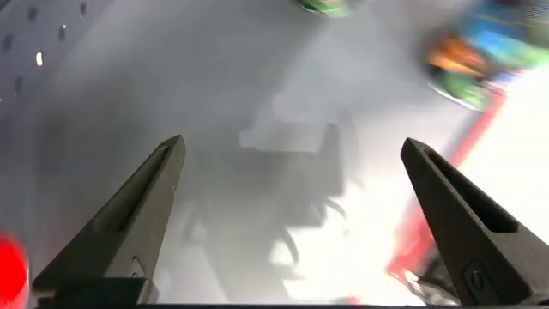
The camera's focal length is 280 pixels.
Quick one: depth of the spot at 359,172? Reply in plain English. About 20.6 cm.
Where along the depth axis is the spot at 398,109, counting from the camera? Reply in plain English. 21.1 cm from the camera.
Please compute the straight-line distance between the spot at 151,44 and the spot at 14,110. Reply in plain English. Approximately 12.1 cm.
Distance of the spot at 522,158 from the lens? Reply in plain English. It's roughly 20.5 cm from the lens.
the spot at 386,269 or the spot at 151,44 nearer to camera
Reply in plain English. Going with the spot at 386,269.
If you measured straight from the spot at 359,172 to the spot at 522,158 with a ruler, what would you get? Reply in plain English. Roughly 12.0 cm in a straight line.
